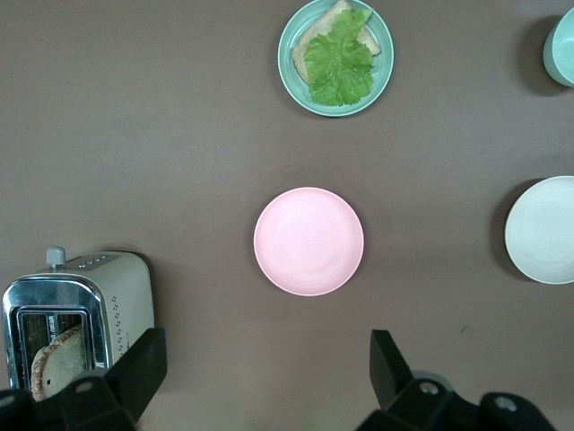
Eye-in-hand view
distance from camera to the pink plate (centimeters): 65
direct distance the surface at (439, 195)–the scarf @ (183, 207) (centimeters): Not found
